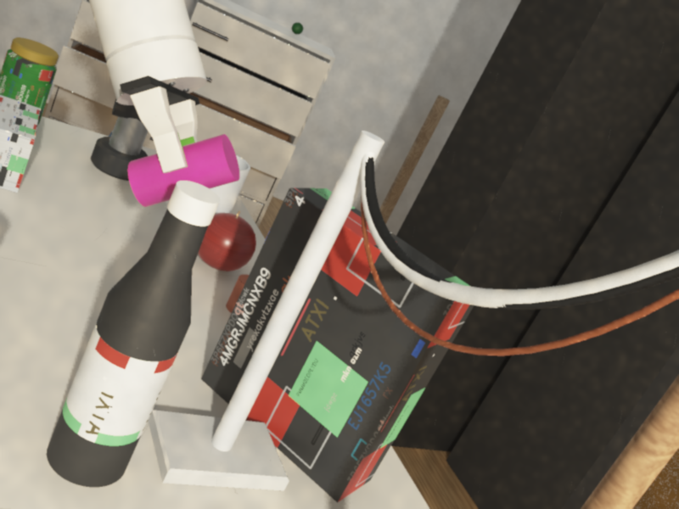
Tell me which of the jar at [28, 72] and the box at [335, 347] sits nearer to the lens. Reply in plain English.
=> Comparing how far the jar at [28, 72] and the box at [335, 347] are from the camera, the nearer is the box.
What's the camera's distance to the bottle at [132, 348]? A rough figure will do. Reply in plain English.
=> The distance from the camera to the bottle at [132, 348] is 20in.
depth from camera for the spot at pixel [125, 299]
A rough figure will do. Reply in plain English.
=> Seen from the camera, the spot at pixel [125, 299] lies at a depth of 19in.
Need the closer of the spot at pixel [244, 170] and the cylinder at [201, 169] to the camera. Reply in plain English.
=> The nearer to the camera, of the spot at pixel [244, 170] and the cylinder at [201, 169], is the cylinder at [201, 169].
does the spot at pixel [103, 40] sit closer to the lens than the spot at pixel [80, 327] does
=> Yes
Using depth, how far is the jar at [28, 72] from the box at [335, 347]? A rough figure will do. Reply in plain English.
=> The distance separating the jar at [28, 72] and the box at [335, 347] is roughly 26in.
